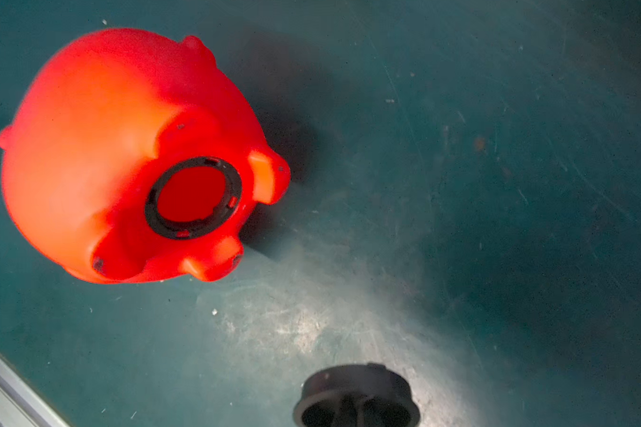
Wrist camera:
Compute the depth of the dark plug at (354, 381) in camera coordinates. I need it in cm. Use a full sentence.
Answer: The camera sees the dark plug at (354, 381) at a depth of 9 centimeters.
